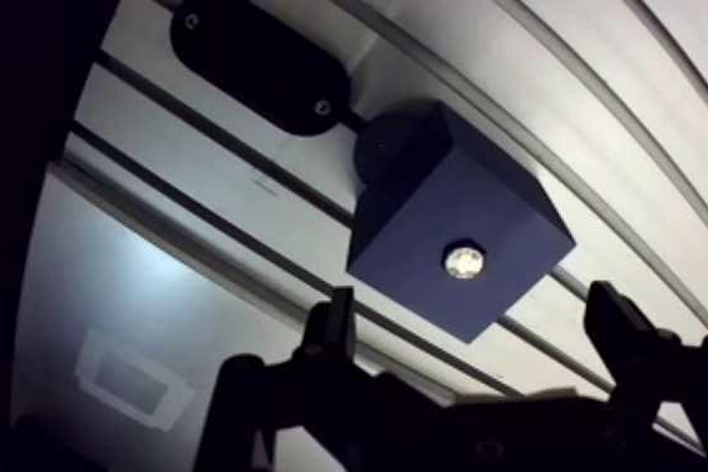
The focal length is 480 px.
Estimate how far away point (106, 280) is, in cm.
29.2
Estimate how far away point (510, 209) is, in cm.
19.7
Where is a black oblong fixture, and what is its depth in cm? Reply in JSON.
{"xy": [254, 70], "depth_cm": 22.1}
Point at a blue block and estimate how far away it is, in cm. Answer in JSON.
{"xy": [411, 207], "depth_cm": 19.6}
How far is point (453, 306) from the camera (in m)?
0.22
